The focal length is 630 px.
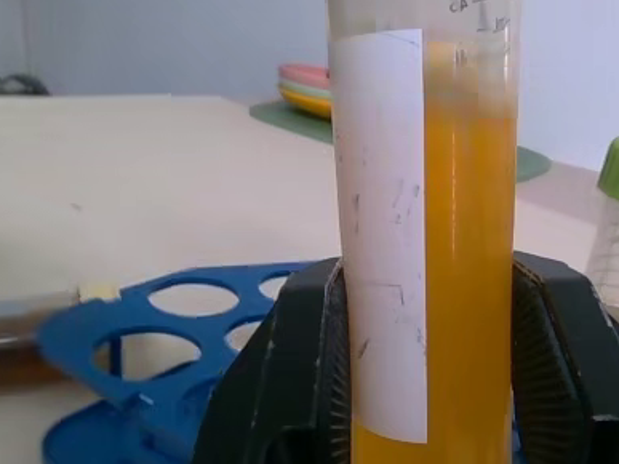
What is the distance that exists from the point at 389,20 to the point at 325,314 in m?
0.04

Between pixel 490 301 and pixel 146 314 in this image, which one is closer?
pixel 490 301

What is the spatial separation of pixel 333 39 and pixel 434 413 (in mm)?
55

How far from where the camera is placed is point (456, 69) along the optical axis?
0.08m

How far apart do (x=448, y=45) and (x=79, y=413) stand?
0.16 m

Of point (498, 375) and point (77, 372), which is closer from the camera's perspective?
point (498, 375)

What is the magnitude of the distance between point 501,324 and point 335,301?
25mm

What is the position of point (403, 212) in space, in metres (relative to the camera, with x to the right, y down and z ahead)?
(0.013, -0.003, 0.086)

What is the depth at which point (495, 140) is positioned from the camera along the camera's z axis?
0.09 metres

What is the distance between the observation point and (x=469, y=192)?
0.09 m

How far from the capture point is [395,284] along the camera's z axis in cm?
8.8

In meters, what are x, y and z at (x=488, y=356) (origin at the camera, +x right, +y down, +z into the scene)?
(0.026, 0.018, 0.090)

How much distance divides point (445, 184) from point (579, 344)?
0.091 ft

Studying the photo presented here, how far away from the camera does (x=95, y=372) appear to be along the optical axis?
162mm

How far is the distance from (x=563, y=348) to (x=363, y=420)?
0.04m

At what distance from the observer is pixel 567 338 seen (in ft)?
0.23

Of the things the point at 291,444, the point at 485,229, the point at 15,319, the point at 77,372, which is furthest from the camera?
the point at 15,319

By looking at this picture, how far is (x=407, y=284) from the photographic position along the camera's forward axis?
0.286ft

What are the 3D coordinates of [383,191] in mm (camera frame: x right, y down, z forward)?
(10, -6, 87)

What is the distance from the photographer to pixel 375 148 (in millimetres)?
86

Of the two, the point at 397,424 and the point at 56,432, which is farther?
the point at 56,432

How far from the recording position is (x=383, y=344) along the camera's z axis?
9.0cm

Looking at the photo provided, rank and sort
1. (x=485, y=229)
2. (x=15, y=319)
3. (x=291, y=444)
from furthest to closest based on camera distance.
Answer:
(x=15, y=319) > (x=485, y=229) > (x=291, y=444)
